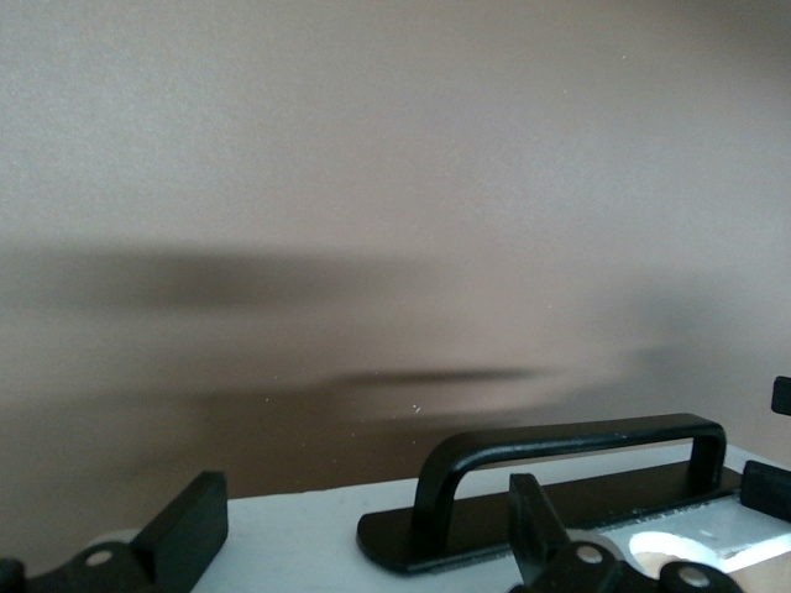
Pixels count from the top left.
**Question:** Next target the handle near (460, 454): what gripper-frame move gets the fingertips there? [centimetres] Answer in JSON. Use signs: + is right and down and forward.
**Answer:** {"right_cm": 2.9, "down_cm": -1.9, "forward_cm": -2.0}

